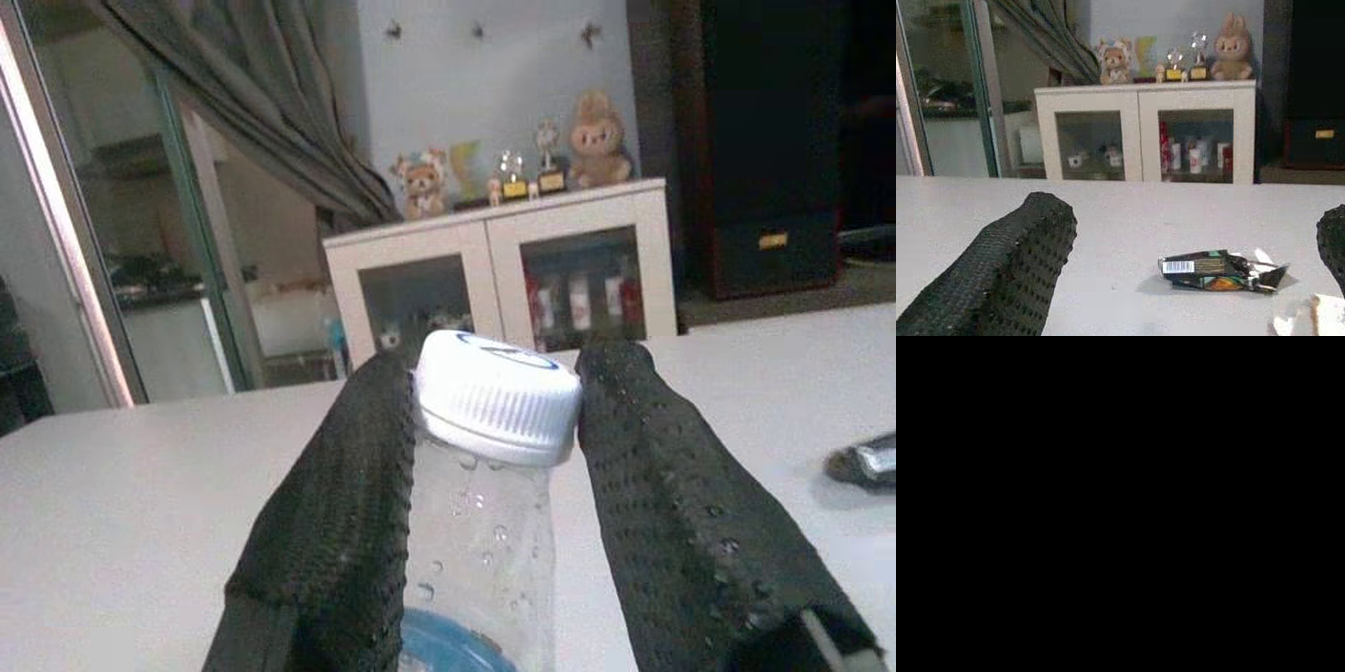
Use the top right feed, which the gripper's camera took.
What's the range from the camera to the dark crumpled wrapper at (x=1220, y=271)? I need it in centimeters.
35.1 centimeters.
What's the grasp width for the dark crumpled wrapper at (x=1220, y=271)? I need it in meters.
0.040 meters.
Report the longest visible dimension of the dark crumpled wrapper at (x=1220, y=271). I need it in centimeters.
12.1 centimeters.
